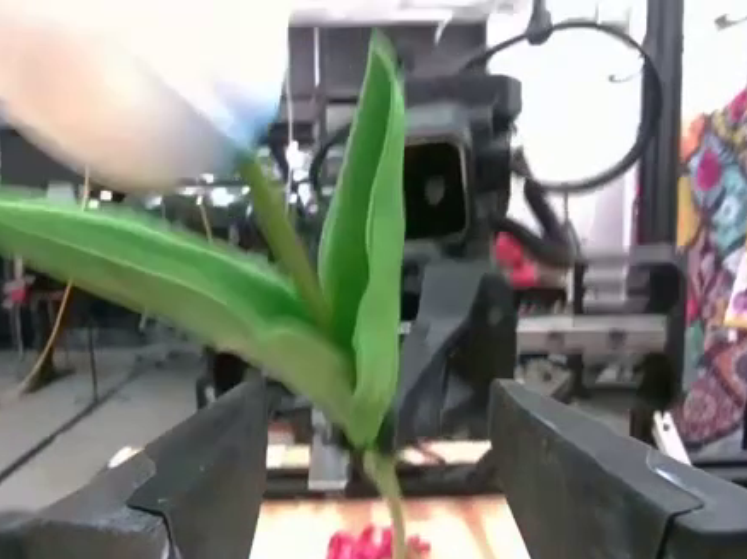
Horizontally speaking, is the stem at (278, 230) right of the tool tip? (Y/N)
N
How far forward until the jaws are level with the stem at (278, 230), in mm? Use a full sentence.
Ignoring sideways offset, the stem at (278, 230) is ahead of the fingertips along the approach axis by 6 mm.
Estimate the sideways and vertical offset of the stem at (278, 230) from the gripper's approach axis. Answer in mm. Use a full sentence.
The alignment correction needed for the stem at (278, 230) in the end effector's frame is 19 mm to the left and 34 mm up.
